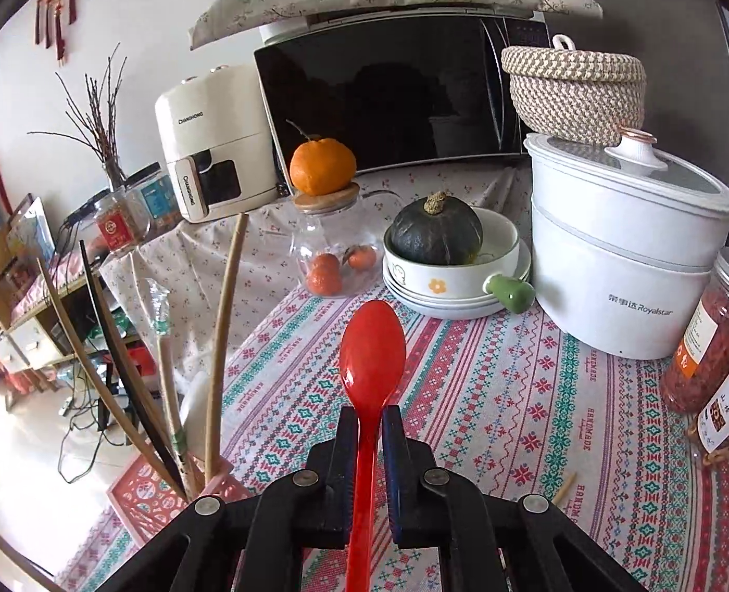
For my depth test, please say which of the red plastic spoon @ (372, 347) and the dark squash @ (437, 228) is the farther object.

The dark squash.

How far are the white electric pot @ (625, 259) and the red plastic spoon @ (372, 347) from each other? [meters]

Approx. 0.208 meters.

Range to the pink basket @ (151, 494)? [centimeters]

Approx. 15.0 centimeters.

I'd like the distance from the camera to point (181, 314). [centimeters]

Approx. 63.0 centimeters.

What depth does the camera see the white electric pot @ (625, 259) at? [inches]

Approx. 7.2 inches.

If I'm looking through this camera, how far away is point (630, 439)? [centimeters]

Approx. 17.1 centimeters.

